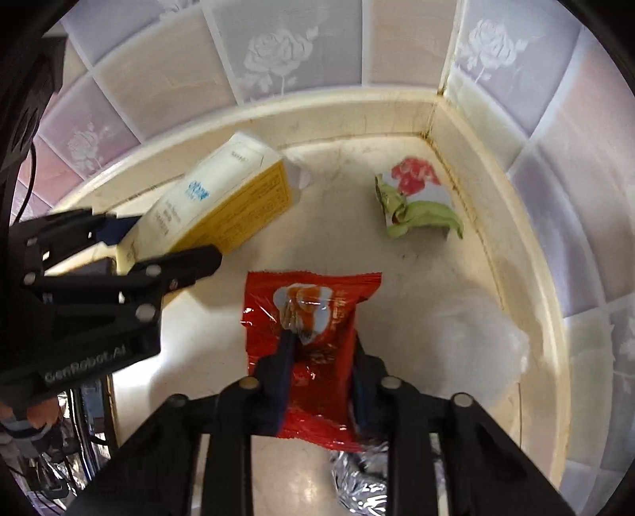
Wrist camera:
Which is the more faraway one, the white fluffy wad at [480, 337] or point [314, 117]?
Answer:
Point [314, 117], it's more distant.
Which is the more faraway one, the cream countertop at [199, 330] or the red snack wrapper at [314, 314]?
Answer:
The cream countertop, it's more distant.
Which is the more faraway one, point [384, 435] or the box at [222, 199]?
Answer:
The box at [222, 199], it's more distant.
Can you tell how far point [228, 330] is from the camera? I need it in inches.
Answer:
5.1 in, roughly.
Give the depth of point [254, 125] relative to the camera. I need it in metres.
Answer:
About 0.168 m.
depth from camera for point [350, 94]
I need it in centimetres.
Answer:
Maybe 15.4 cm.
